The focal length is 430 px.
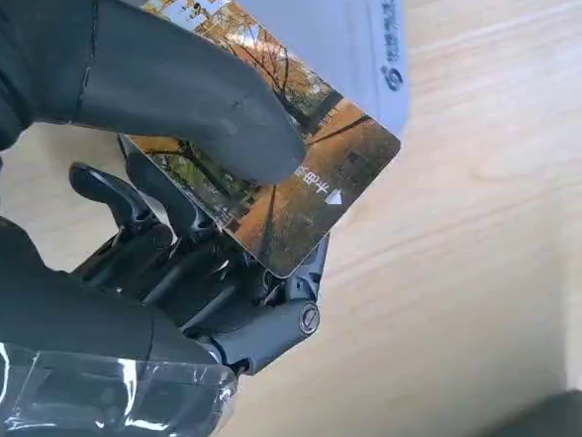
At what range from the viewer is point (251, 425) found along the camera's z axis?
26.6 centimetres

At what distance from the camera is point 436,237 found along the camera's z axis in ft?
0.84

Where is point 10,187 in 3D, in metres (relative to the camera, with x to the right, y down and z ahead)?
(-0.118, -0.013, 0.178)

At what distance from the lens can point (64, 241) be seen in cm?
19.2

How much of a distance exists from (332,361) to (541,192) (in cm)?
17.0

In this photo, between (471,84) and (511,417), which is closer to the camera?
(471,84)

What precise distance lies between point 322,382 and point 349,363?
0.02 m

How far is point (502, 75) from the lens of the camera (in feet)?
0.76

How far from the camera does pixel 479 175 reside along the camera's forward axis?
0.818 ft

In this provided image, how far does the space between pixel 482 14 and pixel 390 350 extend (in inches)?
7.95

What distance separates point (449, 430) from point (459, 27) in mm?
291

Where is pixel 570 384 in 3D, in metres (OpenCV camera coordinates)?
(0.237, 0.141, 0.358)

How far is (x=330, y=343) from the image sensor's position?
10.25 inches

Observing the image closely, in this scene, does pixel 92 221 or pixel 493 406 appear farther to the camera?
pixel 493 406

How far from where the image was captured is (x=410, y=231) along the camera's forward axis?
0.25 m

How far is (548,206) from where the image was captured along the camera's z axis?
277 mm

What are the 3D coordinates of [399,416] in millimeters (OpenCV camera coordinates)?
(79, 144, 308)

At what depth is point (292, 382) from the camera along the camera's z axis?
0.862ft

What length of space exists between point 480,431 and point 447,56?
0.29 metres

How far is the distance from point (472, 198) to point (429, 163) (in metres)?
0.04

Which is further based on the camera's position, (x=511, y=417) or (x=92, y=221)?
(x=511, y=417)
